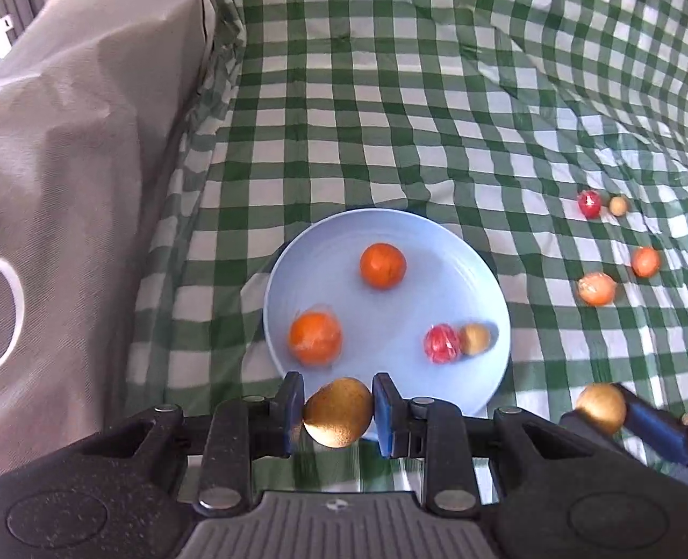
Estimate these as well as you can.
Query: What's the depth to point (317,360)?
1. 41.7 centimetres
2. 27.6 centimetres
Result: 2. 27.6 centimetres
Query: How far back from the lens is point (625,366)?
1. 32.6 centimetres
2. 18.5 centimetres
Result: 1. 32.6 centimetres
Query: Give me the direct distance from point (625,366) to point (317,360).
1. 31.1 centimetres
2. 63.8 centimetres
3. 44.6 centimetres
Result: 1. 31.1 centimetres
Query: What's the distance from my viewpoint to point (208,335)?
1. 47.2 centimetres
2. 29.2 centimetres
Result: 2. 29.2 centimetres
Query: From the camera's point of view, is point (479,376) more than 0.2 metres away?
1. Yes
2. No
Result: 1. Yes
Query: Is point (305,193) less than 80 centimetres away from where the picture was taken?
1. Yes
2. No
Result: 1. Yes
